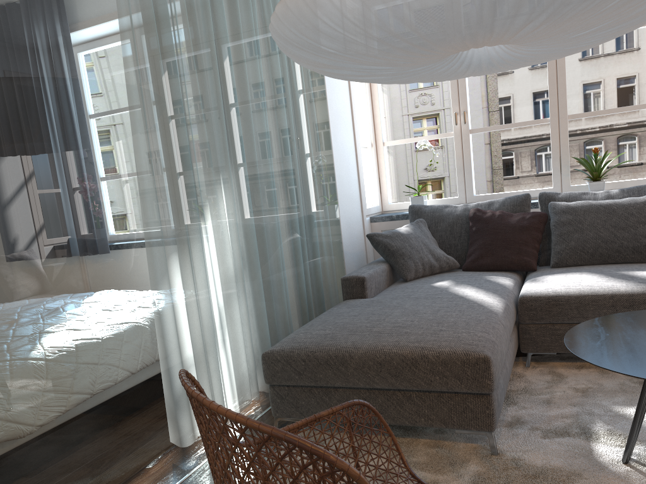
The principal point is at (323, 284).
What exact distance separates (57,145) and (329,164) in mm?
2169

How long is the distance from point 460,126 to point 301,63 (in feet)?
8.19

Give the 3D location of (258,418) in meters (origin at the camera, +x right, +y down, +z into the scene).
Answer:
(-0.31, 0.66, 2.72)

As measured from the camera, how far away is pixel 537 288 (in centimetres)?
294

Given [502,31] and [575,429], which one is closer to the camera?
[502,31]

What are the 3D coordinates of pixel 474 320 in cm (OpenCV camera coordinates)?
(65, 16, 240)

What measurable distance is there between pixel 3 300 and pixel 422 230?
107 inches

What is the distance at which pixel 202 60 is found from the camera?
7.92 ft

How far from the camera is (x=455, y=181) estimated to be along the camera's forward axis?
195ft

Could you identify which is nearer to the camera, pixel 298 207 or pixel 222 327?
pixel 222 327

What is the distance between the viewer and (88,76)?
1.83 meters

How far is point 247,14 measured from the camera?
9.12 ft

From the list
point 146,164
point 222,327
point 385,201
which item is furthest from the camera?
point 385,201

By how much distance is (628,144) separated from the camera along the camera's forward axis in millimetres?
50459

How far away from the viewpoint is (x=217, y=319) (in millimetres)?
2450

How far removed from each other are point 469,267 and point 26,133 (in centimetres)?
266

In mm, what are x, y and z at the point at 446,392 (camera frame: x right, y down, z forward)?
(472, 413, 2122)

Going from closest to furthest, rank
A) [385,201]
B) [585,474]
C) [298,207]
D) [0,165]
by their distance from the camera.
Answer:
[0,165]
[585,474]
[298,207]
[385,201]

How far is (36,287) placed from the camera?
1.63 metres

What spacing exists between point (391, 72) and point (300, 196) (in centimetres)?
131

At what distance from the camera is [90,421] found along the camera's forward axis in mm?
1787

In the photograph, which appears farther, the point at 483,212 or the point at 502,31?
the point at 483,212

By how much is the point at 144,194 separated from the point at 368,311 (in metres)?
1.23
